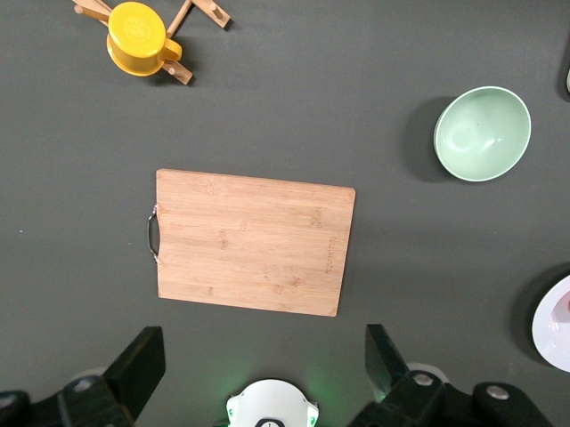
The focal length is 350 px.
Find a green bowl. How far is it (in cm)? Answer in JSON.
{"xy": [482, 135], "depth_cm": 53.2}
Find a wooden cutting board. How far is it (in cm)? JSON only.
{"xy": [248, 242], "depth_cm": 59.5}
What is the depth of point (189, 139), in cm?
56.3
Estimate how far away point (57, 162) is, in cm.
58.3
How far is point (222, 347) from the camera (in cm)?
66.7
